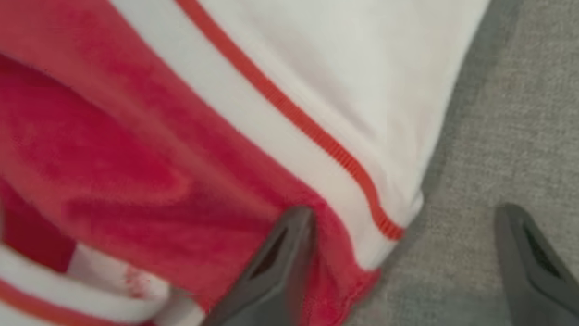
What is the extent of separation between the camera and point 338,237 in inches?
3.71

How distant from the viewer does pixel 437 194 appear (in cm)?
9.7

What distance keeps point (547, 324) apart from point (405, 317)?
3.0cm

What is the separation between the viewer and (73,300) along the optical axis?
0.272 feet

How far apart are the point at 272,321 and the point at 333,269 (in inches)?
0.79

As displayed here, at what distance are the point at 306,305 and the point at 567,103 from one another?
74 mm

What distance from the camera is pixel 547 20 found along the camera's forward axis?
10.2cm

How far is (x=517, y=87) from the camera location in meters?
0.099

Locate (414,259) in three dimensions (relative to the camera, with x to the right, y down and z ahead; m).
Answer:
(0.027, 0.021, 0.095)

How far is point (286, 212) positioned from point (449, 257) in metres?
0.036

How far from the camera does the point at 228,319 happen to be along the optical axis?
7.6 cm

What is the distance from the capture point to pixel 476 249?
3.60 inches

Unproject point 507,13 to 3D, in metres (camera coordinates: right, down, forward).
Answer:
(0.053, -0.037, 0.105)

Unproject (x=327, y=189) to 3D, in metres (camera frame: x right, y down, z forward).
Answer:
(0.008, 0.006, 0.096)

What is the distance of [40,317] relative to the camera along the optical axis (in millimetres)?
82

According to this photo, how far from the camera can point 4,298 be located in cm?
8.2
